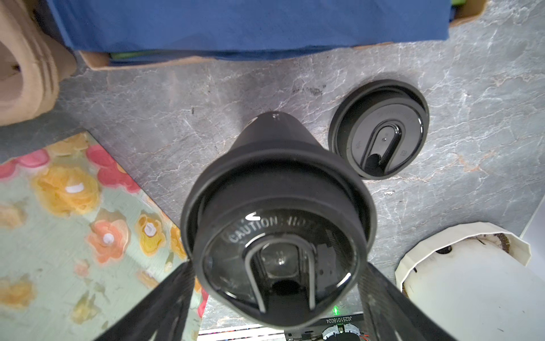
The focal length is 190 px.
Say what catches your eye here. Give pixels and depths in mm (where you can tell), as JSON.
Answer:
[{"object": "loose black lid", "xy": [379, 133], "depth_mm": 166}, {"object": "takeout coffee", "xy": [274, 138]}]

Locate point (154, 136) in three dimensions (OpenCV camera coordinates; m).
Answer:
(-0.113, -0.025, 0.179)

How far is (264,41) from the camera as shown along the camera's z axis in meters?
0.110

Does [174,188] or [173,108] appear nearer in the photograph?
[173,108]

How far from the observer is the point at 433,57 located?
0.157m

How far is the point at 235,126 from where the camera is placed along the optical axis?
17.7cm

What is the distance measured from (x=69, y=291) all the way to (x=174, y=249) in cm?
9.3

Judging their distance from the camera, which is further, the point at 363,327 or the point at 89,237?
the point at 363,327

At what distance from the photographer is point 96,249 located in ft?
0.483

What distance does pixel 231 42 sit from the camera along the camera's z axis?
10.8 centimetres

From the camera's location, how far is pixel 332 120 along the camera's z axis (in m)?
0.177

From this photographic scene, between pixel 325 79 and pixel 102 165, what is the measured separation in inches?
8.42

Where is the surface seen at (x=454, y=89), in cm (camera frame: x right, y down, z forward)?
(15.8, -6.2, 16.8)

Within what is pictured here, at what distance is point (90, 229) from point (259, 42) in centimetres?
18.0

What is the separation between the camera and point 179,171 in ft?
0.647

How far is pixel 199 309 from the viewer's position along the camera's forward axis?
219 millimetres

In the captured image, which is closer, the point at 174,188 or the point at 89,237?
the point at 89,237

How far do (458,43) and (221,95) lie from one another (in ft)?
0.643
